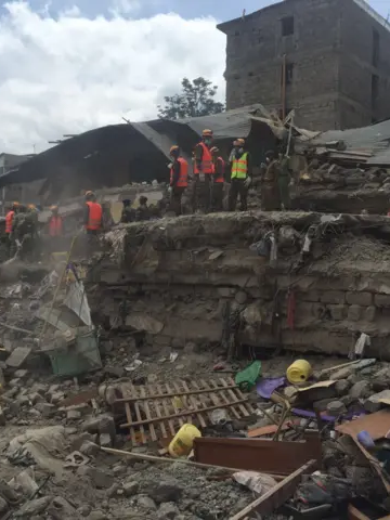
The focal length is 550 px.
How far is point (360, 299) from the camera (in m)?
6.82
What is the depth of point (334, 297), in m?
7.05
